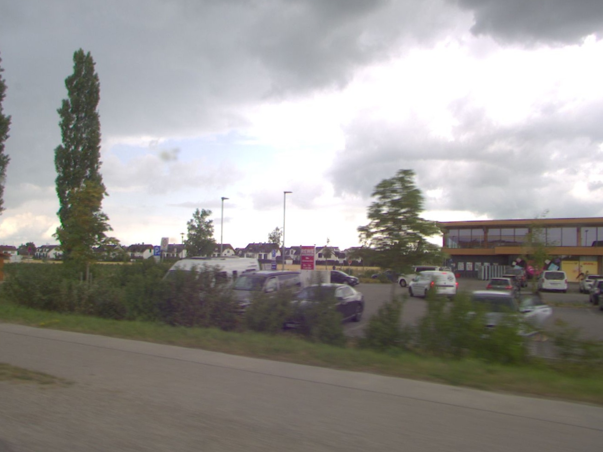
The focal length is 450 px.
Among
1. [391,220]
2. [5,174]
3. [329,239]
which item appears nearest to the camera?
[391,220]

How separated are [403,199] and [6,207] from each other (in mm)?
27918

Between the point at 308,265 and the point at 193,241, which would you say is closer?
the point at 308,265

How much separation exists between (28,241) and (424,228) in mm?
29881

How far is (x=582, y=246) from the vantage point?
55.3 m

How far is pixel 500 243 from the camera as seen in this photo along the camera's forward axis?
67.5 metres

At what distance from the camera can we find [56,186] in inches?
1301

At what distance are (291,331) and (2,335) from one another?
912 centimetres

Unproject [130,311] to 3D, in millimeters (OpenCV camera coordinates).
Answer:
(-5380, 2580, 13867)

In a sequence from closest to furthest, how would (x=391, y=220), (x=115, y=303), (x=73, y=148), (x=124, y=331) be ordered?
(x=124, y=331) → (x=391, y=220) → (x=115, y=303) → (x=73, y=148)

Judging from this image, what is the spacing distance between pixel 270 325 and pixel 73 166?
92.7 ft

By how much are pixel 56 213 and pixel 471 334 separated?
106 feet

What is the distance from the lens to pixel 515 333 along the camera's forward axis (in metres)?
8.68

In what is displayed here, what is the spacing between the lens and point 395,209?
12965 millimetres

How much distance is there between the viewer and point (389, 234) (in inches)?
500

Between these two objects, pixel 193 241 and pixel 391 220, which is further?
pixel 193 241

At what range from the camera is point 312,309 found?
13350 mm

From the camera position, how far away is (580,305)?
27.7m

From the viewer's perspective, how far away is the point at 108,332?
9870 millimetres

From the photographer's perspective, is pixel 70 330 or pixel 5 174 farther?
pixel 5 174

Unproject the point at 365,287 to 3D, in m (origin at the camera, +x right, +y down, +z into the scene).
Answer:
(5.63, 5.33, 40.27)

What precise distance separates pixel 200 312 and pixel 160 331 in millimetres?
3423

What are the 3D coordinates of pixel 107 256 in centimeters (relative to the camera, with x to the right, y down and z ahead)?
(-819, 122, 1864)
